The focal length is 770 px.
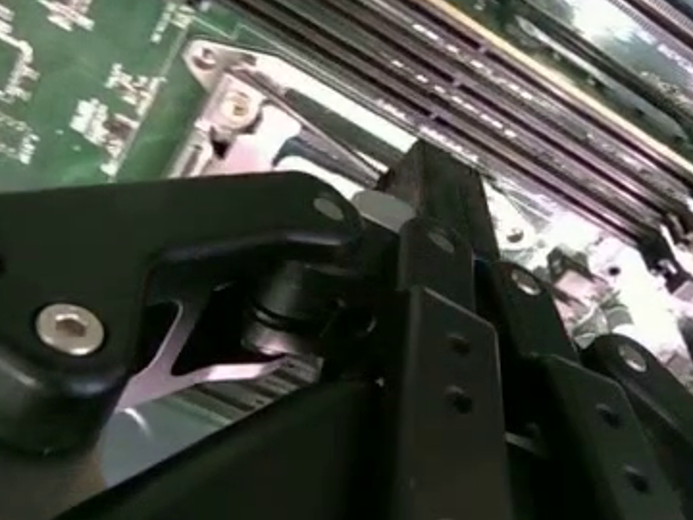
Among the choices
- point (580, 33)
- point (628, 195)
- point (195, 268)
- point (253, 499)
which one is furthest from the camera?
point (628, 195)

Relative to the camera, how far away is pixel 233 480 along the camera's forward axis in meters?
0.07

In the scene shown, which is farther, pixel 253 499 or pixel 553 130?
pixel 553 130

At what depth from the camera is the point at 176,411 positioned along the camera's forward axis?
0.26 m

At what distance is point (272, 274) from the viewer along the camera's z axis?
10.9 cm

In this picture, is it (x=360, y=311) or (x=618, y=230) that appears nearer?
(x=360, y=311)

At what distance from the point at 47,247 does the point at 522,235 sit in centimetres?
15.1

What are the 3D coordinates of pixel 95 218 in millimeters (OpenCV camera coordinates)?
(-30, -5, 91)

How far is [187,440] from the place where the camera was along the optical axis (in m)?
0.26

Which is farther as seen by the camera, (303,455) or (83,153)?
(83,153)

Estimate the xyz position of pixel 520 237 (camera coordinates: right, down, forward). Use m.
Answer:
(0.049, -0.006, 0.211)

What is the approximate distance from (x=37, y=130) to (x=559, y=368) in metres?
0.16

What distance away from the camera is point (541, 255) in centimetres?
21.5

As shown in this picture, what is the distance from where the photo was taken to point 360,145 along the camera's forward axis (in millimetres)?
194

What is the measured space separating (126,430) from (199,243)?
171mm

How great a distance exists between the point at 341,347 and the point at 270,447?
0.04m

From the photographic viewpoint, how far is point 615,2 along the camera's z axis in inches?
6.37

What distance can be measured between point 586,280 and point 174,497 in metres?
0.17

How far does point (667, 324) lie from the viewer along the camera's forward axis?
22.8 cm

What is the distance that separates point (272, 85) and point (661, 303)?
13.0cm

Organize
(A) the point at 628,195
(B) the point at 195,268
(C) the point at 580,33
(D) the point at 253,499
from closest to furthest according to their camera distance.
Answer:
(D) the point at 253,499 → (B) the point at 195,268 → (C) the point at 580,33 → (A) the point at 628,195

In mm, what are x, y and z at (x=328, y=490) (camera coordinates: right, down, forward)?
(-2, 23, 76)

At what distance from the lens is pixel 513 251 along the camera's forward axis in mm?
214
